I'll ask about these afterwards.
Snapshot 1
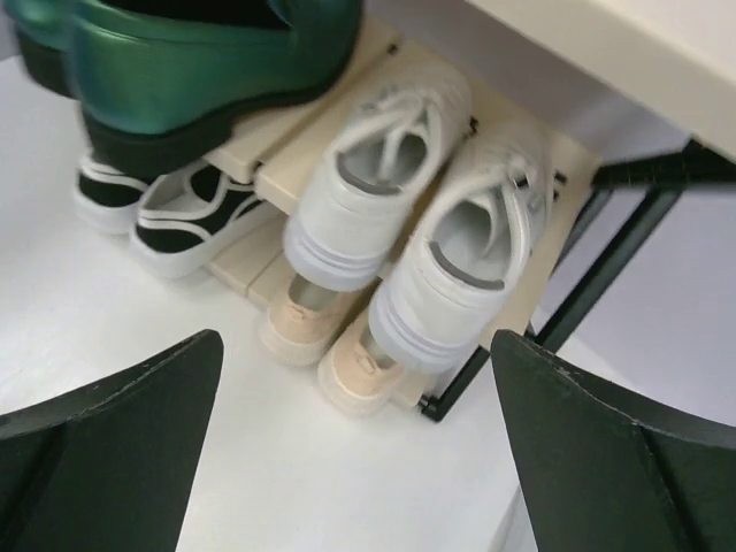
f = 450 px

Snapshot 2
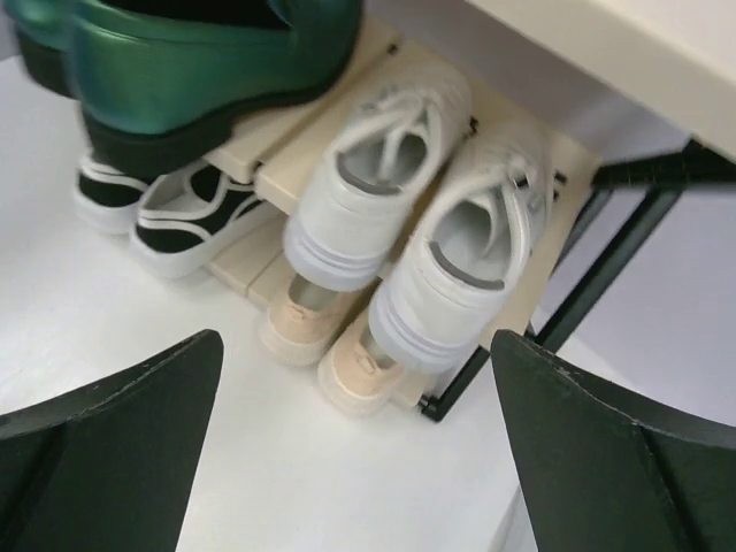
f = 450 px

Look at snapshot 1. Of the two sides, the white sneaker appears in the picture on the right.
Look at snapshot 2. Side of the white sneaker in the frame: right.
